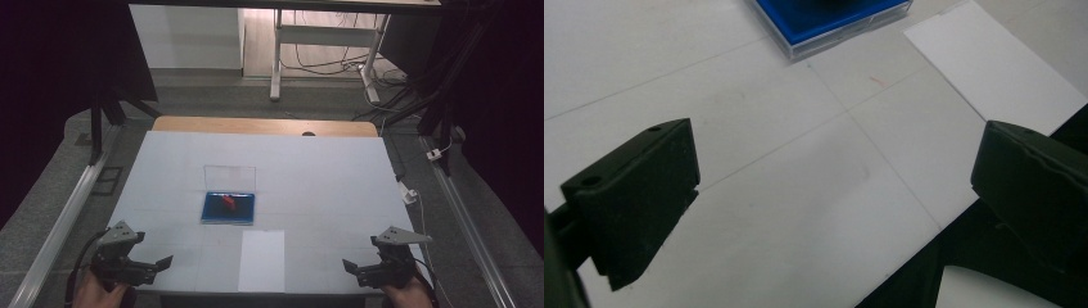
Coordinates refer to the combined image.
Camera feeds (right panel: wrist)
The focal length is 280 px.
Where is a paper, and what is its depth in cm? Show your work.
Location: (993, 71)
Endpoints: (933, 18), (1056, 126)
Size in the image = sqrt((1056 - 933)^2 + (126 - 18)^2) = 164 px
Physical size: about 14.7 cm
Distance from the camera = focal length * physical size / size in the image = 280 * 14.7 / 164 = 25.1 cm
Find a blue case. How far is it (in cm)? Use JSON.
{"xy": [833, 19], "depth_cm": 23.0}
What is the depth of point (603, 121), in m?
0.18
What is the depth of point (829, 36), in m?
0.23
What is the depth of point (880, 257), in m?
0.17
